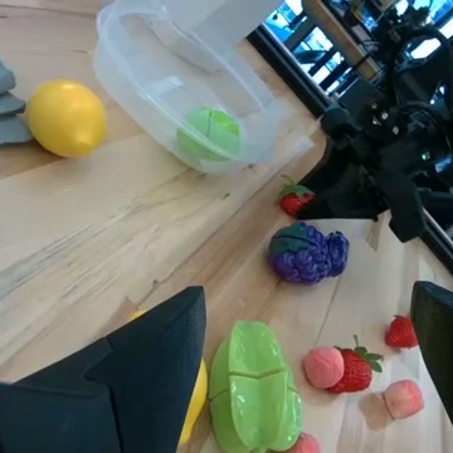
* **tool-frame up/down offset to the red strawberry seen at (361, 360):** down by 14.4 centimetres
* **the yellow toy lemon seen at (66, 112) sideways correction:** left by 12.6 centimetres
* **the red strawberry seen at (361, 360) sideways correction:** right by 6.0 centimetres
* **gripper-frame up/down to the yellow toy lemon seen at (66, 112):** up by 4.0 centimetres
